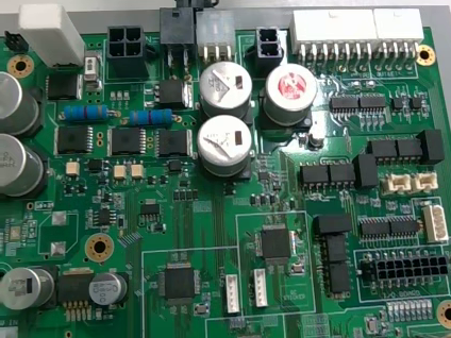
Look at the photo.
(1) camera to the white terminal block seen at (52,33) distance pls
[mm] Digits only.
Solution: 135
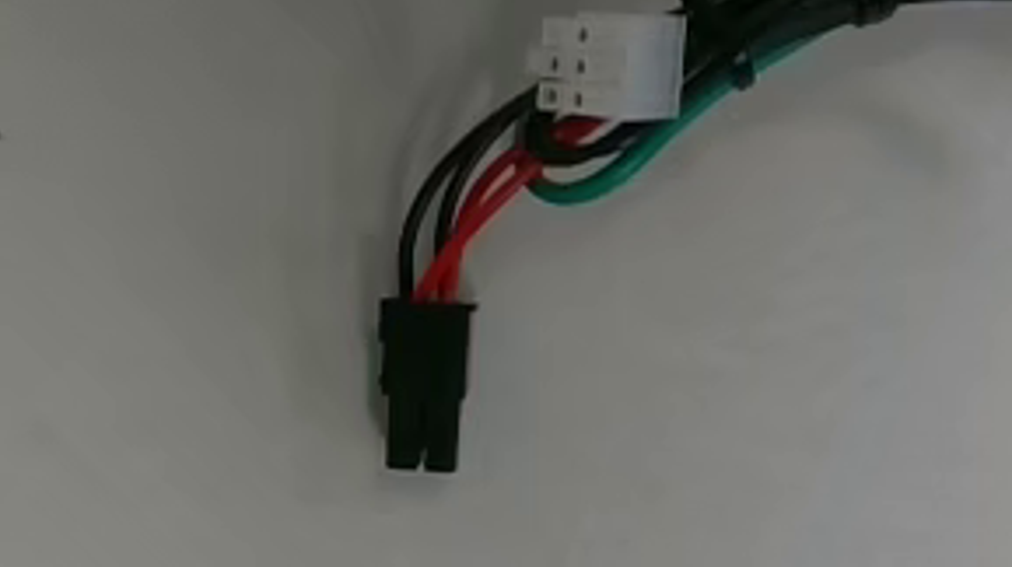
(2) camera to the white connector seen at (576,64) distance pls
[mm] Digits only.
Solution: 181
